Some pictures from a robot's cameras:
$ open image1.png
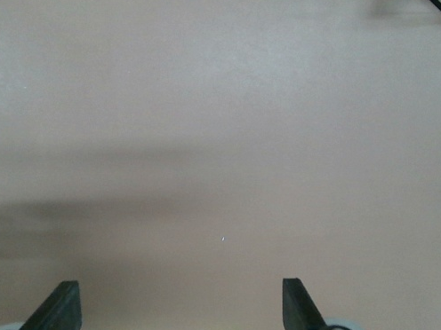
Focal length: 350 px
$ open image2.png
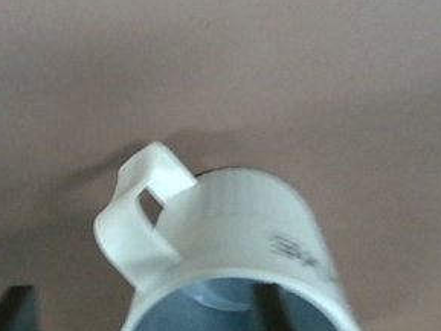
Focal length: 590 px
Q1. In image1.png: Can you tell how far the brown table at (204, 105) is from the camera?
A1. Close to 58.9 cm.

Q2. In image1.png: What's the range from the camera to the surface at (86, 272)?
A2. Depth: 64.1 cm.

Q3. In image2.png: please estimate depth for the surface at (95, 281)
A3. The surface at (95, 281) sits about 29.5 cm away.

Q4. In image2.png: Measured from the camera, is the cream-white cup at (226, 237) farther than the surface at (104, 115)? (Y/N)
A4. N

